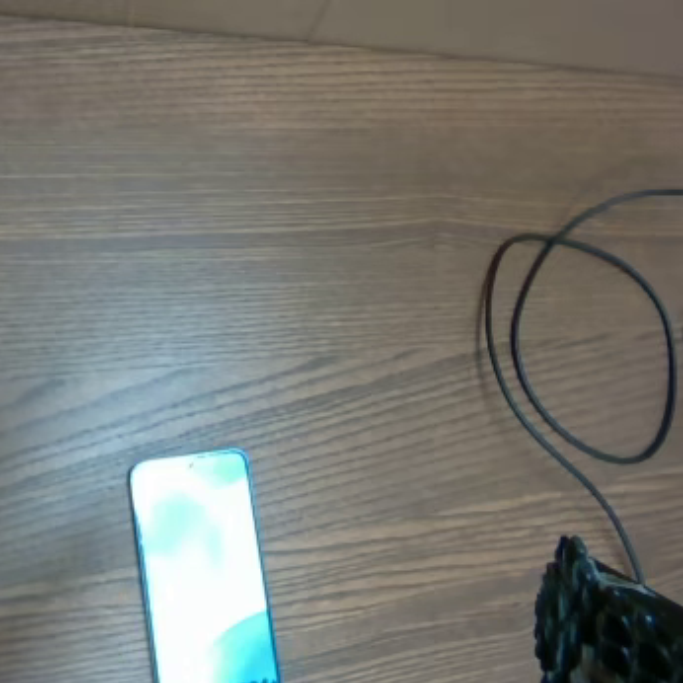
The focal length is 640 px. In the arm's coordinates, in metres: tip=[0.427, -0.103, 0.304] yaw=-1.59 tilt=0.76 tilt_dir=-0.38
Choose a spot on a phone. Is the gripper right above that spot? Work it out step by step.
Phone: pixel (212, 634)
Going straight down, the gripper lands at: (75, 533)
Offset right in the image ≈ 0.084 m
Offset up in the image ≈ -0.059 m
Image right, in the arm's axes = (cos(yaw), sin(yaw)) = (cos(-1.59), sin(-1.59)) = (-0.019, -1.000)
Image up, in the arm's axes = (-sin(yaw), cos(yaw)) = (1.000, -0.019)
Move = offset right · image right + offset up · image up = 0.084 · (-0.019, -1.000) + (-0.059) · (1.000, -0.019) = (-0.061, -0.083) m
New position = tip + move = (0.427, -0.103) + (-0.061, -0.083) = (0.366, -0.186) m
Distance to move = √((-0.061)² + (-0.083)²) = 0.103 m
Lined up (within 0.02 m)? 0.103 ≥ 0.02, so no
